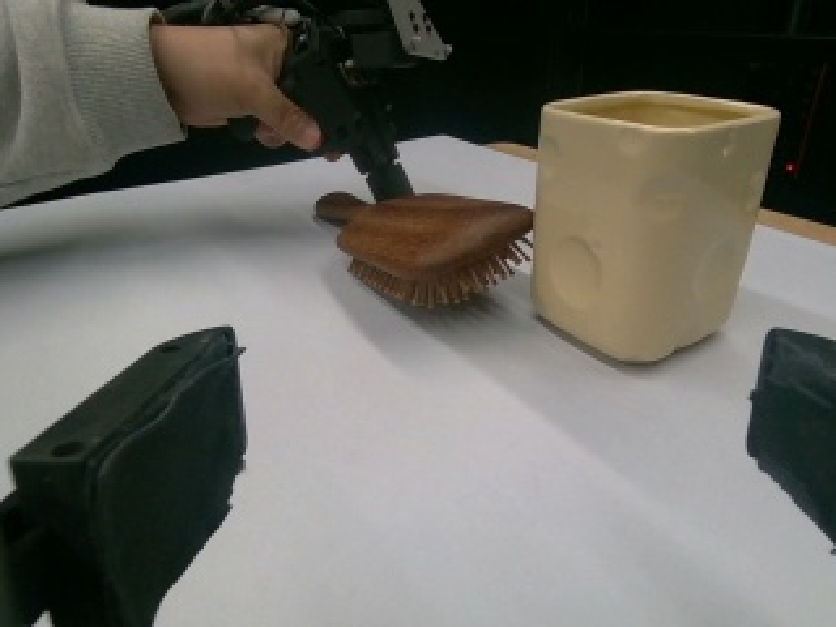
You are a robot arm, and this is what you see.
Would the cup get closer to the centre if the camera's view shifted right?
Yes.
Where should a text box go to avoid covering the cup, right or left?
Left.
